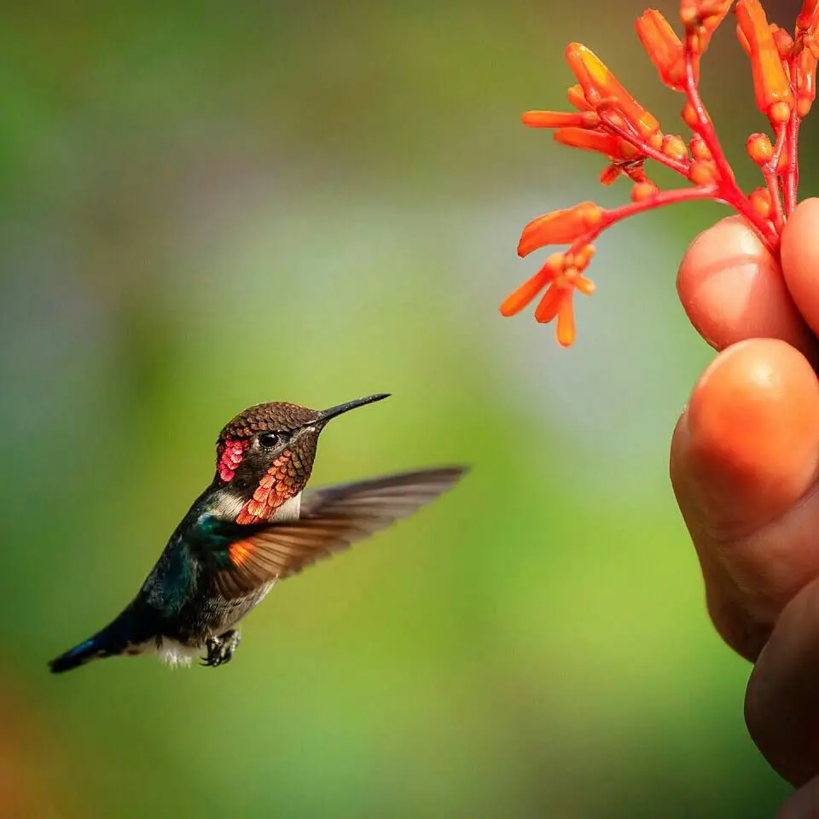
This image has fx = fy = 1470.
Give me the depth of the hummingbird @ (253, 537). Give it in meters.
It's about 0.175 m away.
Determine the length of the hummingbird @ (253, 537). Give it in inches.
Somewhere around 2.1 in.
